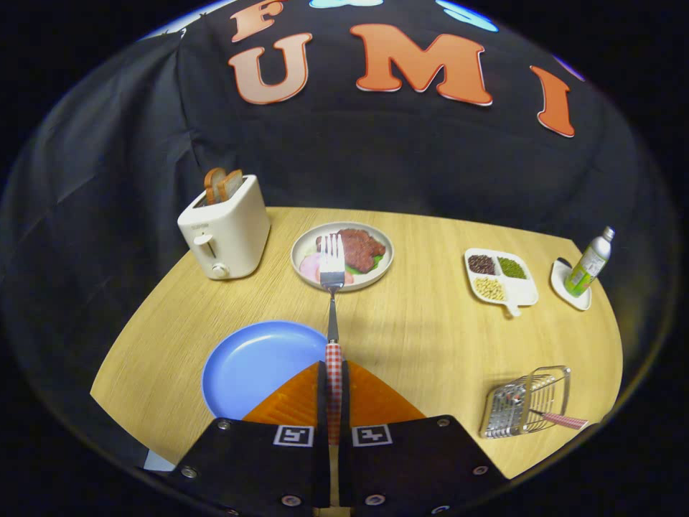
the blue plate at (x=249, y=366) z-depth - 10.9 inches
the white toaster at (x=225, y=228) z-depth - 14.1 inches
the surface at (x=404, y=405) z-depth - 3.3 inches
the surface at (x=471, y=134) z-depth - 18.7 inches
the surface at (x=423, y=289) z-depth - 15.8 inches
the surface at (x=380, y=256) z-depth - 18.3 inches
